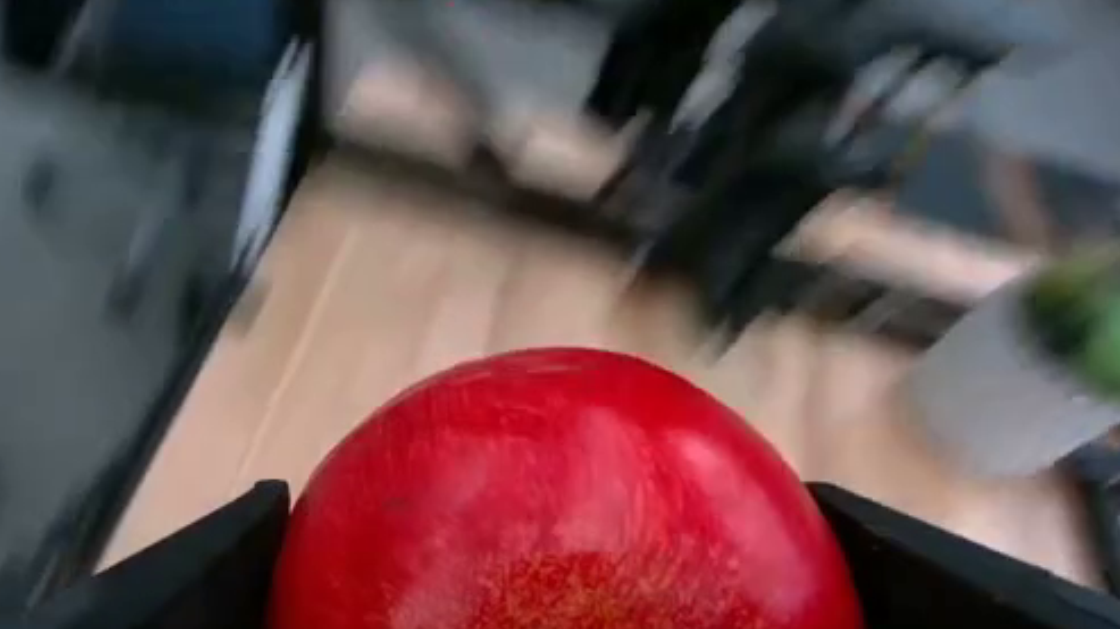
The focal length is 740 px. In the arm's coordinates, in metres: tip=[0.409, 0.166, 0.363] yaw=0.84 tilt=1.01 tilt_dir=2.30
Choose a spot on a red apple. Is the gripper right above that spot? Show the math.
Red apple: pixel (564, 573)
Spot straight below the gripper: (557, 508)
Offset right in the picture: about -0.007 m
Offset up in the picture: about -0.021 m
Picture right, in the arm's axes = (cos(yaw), sin(yaw)) = (cos(0.84), sin(0.84)) = (0.667, 0.745)
Picture up, in the arm's axes = (-sin(yaw), cos(yaw)) = (-0.745, 0.667)
Move = offset right * picture right + offset up * picture up = -0.007 * (0.667, 0.745) + (-0.021) * (-0.745, 0.667) = (0.011, -0.019) m
Goal = tip + move = (0.409, 0.166) + (0.011, -0.019) = (0.420, 0.147) m
Distance to move = sqrt(0.011^2 + (-0.019)^2) = 0.022 m
Lined up (within 0.02 m)? 0.022 >= 0.02, so no
